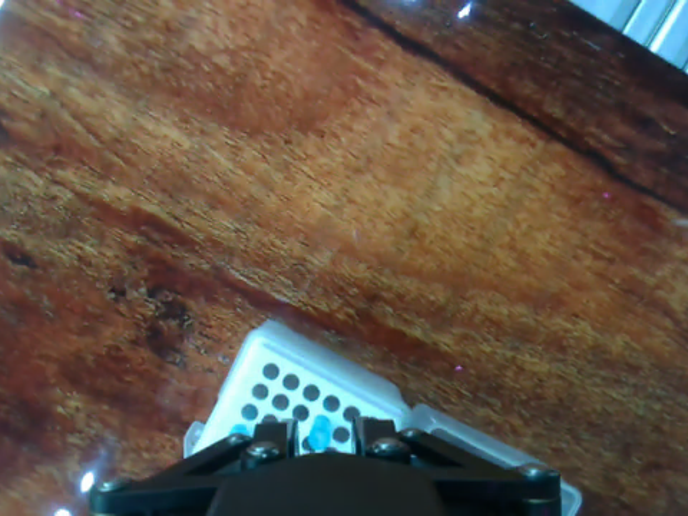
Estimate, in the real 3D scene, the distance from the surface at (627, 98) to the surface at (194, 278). roughly 252 mm
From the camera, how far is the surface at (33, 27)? roughly 348 mm
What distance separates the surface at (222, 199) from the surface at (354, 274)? roughly 83 mm
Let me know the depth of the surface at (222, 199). roughly 351 mm
